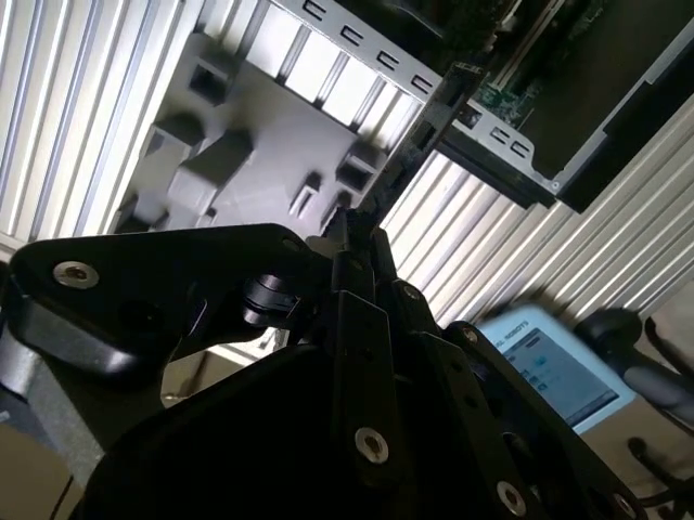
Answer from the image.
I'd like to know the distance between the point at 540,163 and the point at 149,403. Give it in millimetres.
254 mm
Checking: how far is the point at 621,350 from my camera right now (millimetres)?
485 mm
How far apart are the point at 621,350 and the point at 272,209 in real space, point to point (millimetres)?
422 mm
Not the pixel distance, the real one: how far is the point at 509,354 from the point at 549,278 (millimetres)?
98 mm
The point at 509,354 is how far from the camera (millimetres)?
496 mm
